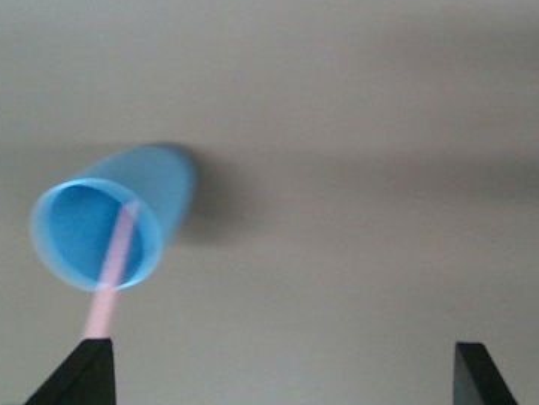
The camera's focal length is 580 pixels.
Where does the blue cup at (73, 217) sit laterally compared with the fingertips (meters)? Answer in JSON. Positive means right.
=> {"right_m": -0.163}
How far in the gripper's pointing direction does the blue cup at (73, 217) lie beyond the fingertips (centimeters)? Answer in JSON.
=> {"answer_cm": 23.7}
